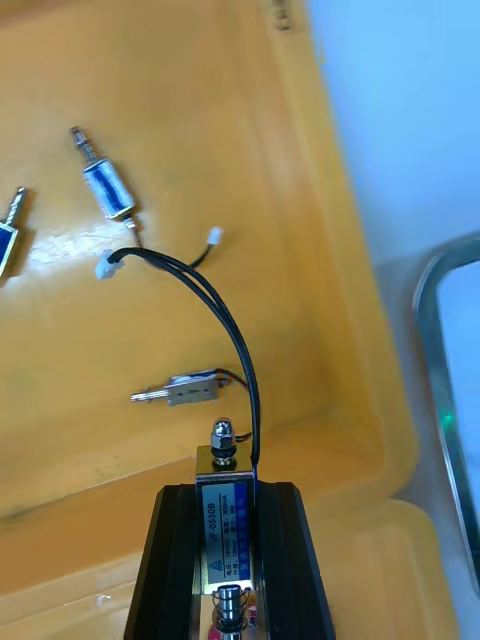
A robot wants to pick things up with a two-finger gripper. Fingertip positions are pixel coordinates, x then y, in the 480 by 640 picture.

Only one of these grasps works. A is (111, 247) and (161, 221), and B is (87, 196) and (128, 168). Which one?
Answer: B

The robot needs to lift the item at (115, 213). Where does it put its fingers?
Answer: [[78, 197], [134, 161]]

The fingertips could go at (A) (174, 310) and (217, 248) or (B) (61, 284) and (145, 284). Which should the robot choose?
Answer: A

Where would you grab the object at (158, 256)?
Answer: [[117, 310], [255, 239]]

